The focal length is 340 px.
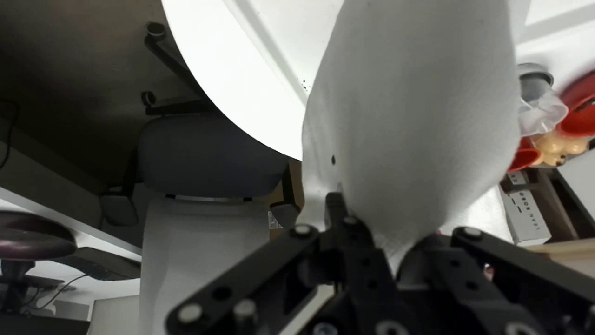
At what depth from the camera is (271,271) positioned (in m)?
0.099

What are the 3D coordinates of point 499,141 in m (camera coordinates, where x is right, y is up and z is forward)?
(0.069, 0.009, 0.117)

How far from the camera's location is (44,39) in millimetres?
1196

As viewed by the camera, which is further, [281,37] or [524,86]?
[524,86]

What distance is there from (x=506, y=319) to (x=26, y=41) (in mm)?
1577

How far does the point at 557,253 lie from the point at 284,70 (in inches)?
65.69

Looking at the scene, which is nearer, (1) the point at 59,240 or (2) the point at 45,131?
(1) the point at 59,240

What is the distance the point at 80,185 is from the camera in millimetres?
1861

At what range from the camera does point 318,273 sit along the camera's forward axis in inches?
4.83

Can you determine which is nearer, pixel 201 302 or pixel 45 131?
pixel 201 302

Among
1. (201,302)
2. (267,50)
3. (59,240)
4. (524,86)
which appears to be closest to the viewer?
(201,302)

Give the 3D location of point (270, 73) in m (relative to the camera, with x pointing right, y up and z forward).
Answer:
(-0.041, 0.141, 0.507)

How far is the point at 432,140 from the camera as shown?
0.117 metres

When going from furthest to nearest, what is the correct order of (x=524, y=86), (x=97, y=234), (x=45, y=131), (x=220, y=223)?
(x=45, y=131), (x=220, y=223), (x=97, y=234), (x=524, y=86)

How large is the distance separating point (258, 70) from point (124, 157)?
160.9 cm

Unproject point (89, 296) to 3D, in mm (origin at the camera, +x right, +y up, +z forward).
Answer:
(-974, -601, 1596)

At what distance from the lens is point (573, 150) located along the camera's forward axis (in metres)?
0.643

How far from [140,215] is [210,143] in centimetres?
45.1

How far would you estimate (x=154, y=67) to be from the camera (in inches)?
51.86

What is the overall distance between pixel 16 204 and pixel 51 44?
684 millimetres

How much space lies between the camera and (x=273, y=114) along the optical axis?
596 millimetres

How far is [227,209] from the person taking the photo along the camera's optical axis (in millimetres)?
1248

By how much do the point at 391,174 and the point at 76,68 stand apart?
60.24 inches
